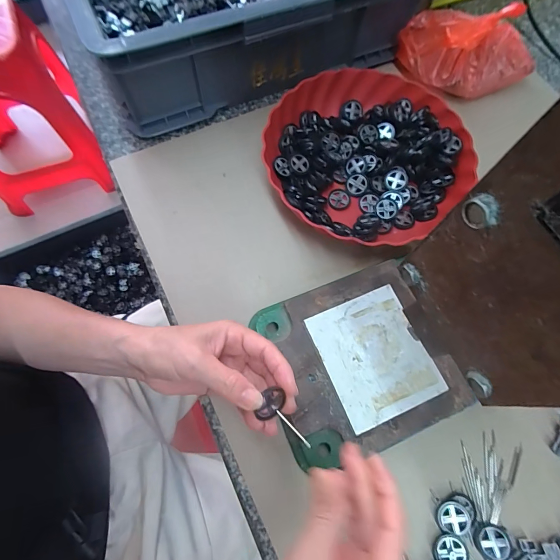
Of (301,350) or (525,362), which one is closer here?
(525,362)

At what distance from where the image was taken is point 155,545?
1.276 feet

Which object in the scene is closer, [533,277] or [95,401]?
[533,277]

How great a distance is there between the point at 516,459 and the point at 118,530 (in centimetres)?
41.7

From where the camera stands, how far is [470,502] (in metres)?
0.305

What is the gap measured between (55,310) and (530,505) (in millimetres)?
482

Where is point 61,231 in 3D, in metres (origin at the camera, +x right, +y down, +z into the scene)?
(-0.677, -0.150, 1.033)

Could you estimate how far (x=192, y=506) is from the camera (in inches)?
17.15

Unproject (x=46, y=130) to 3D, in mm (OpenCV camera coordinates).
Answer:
(-944, -603, 1351)

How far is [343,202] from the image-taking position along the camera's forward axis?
412mm

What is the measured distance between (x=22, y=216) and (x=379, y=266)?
129.3 centimetres

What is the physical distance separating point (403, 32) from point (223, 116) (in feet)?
0.888

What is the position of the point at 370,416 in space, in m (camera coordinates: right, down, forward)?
(0.077, 0.116, 0.283)

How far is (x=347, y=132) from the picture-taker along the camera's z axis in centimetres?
44.3

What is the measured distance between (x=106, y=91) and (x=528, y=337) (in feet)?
1.795

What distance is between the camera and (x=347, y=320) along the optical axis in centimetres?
31.2

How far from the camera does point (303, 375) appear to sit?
304mm

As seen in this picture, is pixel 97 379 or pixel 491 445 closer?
pixel 491 445

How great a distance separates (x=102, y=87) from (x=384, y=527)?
581 millimetres

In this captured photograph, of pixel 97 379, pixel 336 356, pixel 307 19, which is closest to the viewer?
pixel 336 356

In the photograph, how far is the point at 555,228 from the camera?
0.294 feet

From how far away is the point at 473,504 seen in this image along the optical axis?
11.99 inches

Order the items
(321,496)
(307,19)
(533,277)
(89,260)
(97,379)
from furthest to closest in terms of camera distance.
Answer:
(89,260), (97,379), (307,19), (321,496), (533,277)
